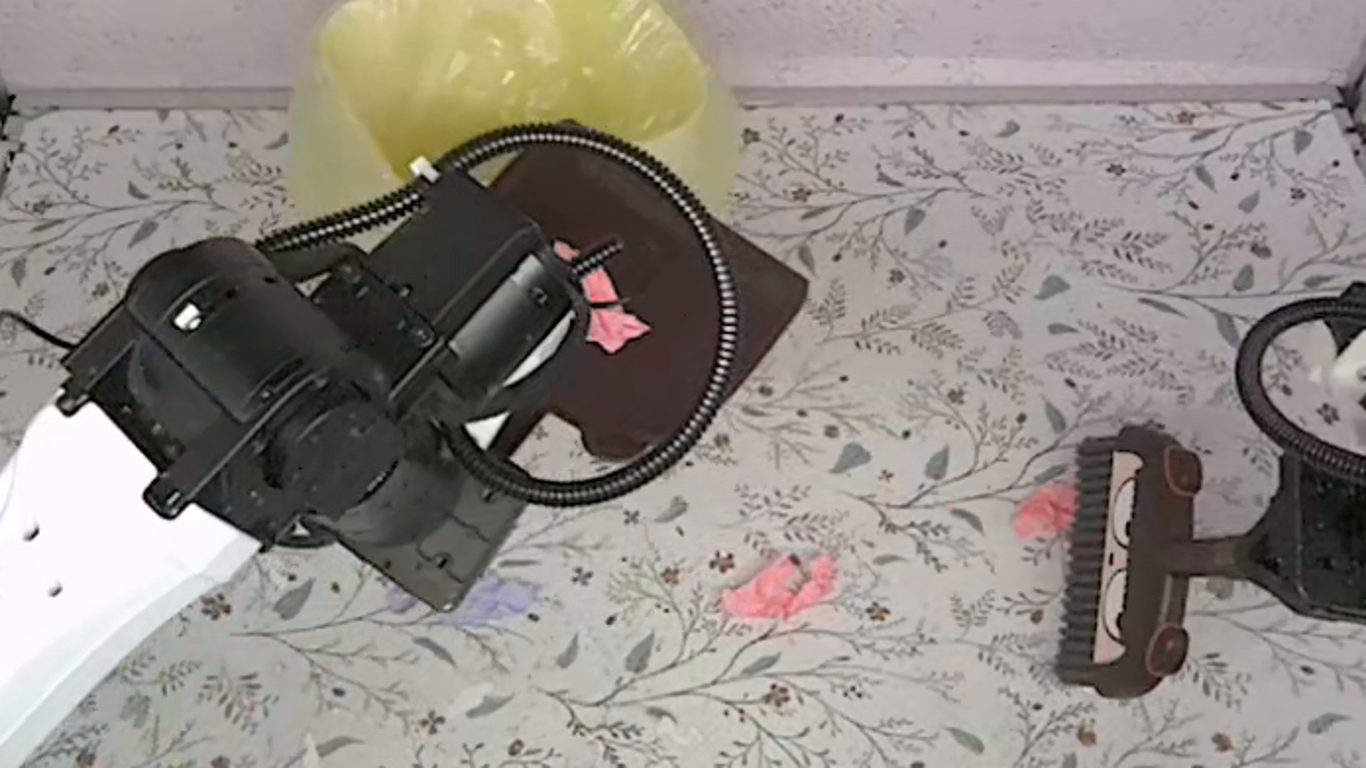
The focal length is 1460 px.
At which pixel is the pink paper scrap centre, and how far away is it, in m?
(791, 586), 0.946 m
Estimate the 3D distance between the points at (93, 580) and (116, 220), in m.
0.799
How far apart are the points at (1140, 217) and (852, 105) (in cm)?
25.2
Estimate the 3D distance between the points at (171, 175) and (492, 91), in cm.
32.3
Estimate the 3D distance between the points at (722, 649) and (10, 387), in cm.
54.5
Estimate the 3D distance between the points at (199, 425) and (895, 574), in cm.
65.1
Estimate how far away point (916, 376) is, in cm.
106.2
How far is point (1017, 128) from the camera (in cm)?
122.6
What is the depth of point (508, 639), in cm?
93.4
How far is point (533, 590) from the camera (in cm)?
95.1
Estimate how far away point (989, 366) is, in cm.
107.3
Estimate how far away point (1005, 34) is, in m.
1.245
